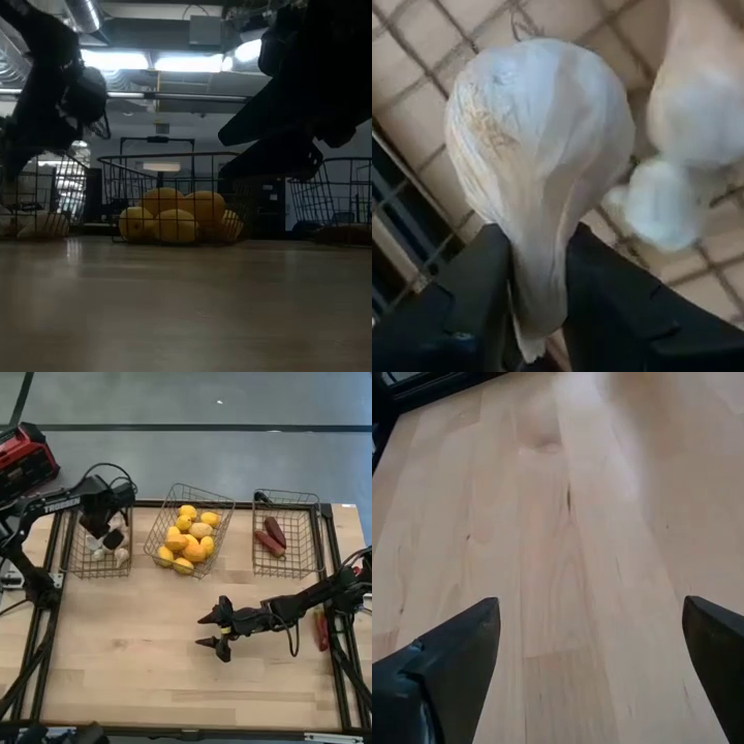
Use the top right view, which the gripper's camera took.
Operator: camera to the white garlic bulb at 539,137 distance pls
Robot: 3.7 in
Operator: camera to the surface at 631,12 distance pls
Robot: 7.0 in
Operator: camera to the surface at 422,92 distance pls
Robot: 8.5 in
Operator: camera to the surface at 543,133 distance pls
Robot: 3.7 in
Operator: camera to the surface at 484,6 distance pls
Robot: 7.5 in
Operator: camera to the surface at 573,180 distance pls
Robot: 3.7 in
